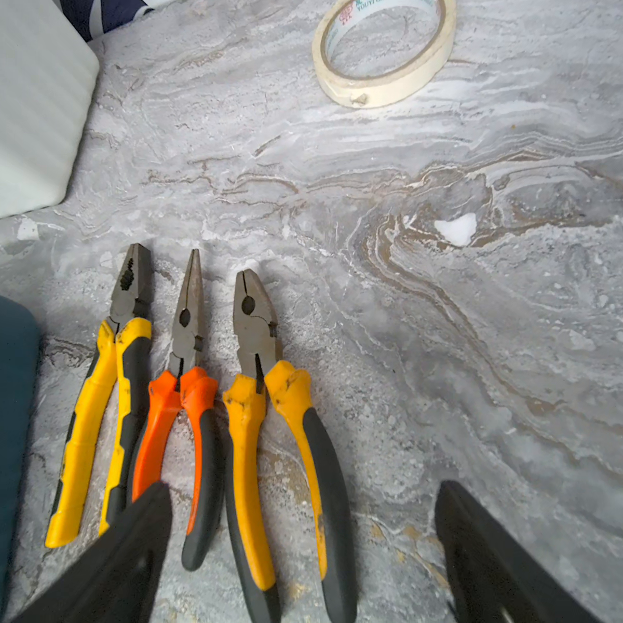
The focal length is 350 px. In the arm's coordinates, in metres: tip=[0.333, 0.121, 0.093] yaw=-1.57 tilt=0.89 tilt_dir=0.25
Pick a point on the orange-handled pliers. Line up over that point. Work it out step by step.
Orange-handled pliers: at (185, 388)
Going straight down, the gripper lands at: (359, 484)
Error right in the image ≈ -0.091 m
Error up in the image ≈ 0.044 m
Image right, in the arm's axes = (cos(yaw), sin(yaw)) = (cos(-1.57), sin(-1.57)) = (0.001, -1.000)
Image up, in the arm's axes = (-sin(yaw), cos(yaw)) = (1.000, 0.001)
Move = error right * image right + error up * image up = -0.091 * (0.001, -1.000) + 0.044 * (1.000, 0.001) = (0.044, 0.091) m
New position = tip + move = (0.333, 0.121) + (0.044, 0.091) = (0.377, 0.212) m
Distance to move = sqrt(0.044^2 + 0.091^2) = 0.101 m
Lined up to begin with (within 0.02 m)? 0.101 >= 0.02, so no
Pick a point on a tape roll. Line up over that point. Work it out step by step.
Tape roll: at (376, 92)
Going straight down, the gripper lands at: (359, 484)
Error right in the image ≈ 0.025 m
Error up in the image ≈ 0.217 m
Image right, in the arm's axes = (cos(yaw), sin(yaw)) = (cos(-1.57), sin(-1.57)) = (0.001, -1.000)
Image up, in the arm's axes = (-sin(yaw), cos(yaw)) = (1.000, 0.001)
Move = error right * image right + error up * image up = 0.025 * (0.001, -1.000) + 0.217 * (1.000, 0.001) = (0.217, -0.025) m
New position = tip + move = (0.333, 0.121) + (0.217, -0.025) = (0.550, 0.096) m
Distance to move = sqrt(0.217^2 + (-0.025)^2) = 0.218 m
Lined up to begin with (within 0.02 m)? 0.218 >= 0.02, so no
